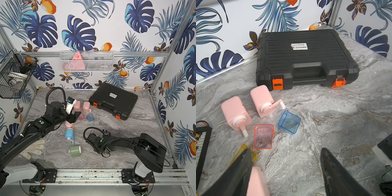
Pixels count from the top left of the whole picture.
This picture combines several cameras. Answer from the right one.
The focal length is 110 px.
Ignore everything else; how wide is the blue tray @ (290, 121), in centimetres? Number only.
Answer:
6.4
I need the actual distance from the red tray @ (263, 136) to the blue tray @ (290, 121), not the on-screen one. Measure in centimetres. Number only.
Answer:
9.2
Next, the distance between the yellow tray @ (254, 157) and the pink sharpener @ (258, 181). Measure in centimetres. Number only.
Answer:
9.3
Which is closer: the pink sharpener @ (258, 181), the blue tray @ (290, 121)?
Answer:
pink sharpener
